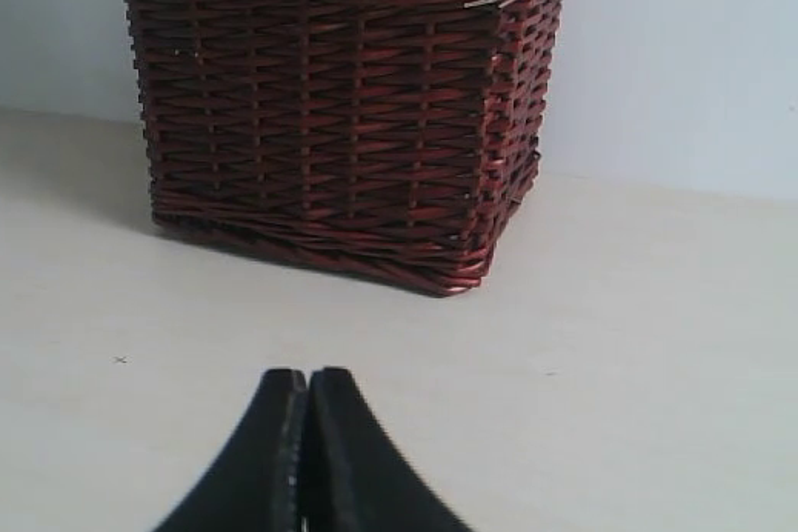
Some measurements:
> left shift needed to align gripper with the basket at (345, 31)? Reply YES or NO.
NO
> Suppose you drive the end effector forward by 0.84 m. Would you still come up short of the basket? Reply YES or NO.
NO
